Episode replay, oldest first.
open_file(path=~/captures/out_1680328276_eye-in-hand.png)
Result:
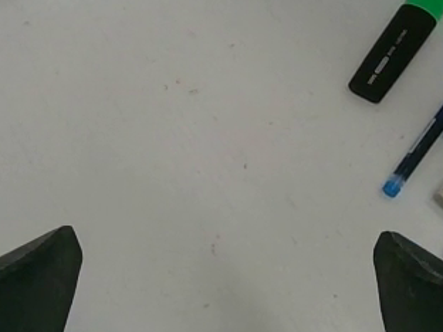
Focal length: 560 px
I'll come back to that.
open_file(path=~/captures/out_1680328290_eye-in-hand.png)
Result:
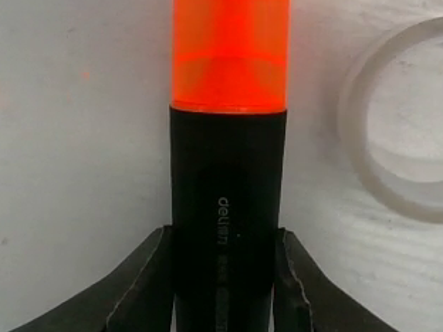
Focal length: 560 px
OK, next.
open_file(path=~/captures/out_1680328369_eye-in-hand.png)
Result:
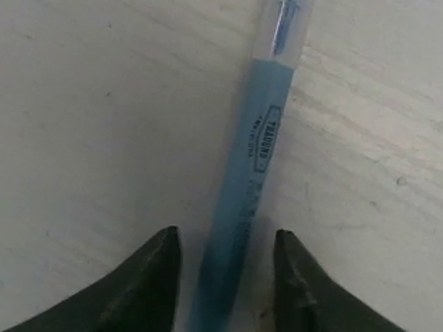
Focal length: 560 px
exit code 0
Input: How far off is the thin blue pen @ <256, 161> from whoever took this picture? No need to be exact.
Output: 6 in.
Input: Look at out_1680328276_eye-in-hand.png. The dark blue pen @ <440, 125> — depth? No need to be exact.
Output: 13 in.
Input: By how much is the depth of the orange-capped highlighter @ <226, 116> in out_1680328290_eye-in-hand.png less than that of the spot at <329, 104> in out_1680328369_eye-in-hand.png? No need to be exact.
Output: 1 in.
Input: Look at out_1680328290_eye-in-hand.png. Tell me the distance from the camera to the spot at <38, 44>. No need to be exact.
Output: 6 in.
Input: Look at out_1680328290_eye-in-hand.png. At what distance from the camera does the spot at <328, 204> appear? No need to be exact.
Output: 6 in.
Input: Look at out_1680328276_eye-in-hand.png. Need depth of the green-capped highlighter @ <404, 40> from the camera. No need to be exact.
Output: 14 in.
